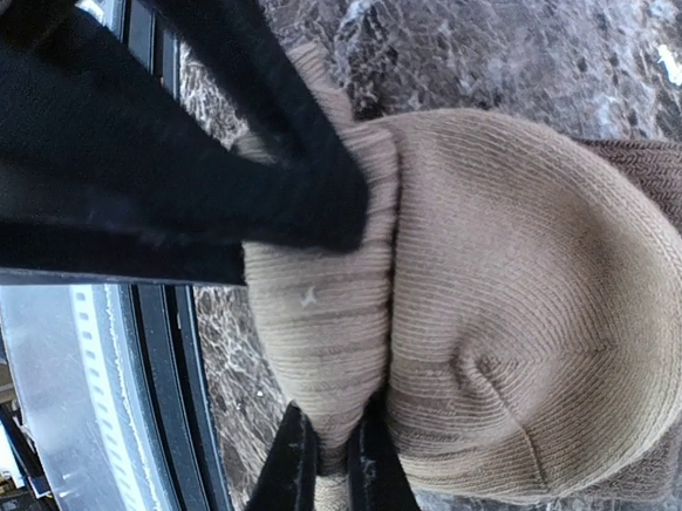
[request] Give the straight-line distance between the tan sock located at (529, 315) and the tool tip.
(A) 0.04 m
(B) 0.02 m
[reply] (A) 0.04 m
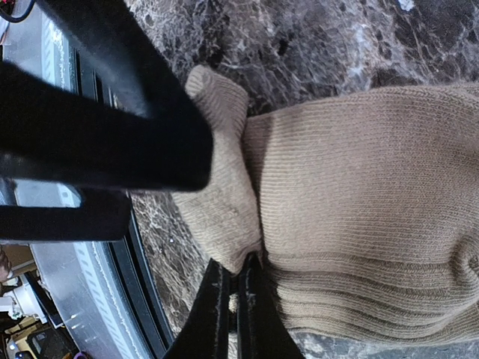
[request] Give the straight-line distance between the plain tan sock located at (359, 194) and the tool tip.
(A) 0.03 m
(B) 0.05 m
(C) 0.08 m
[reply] (B) 0.05 m
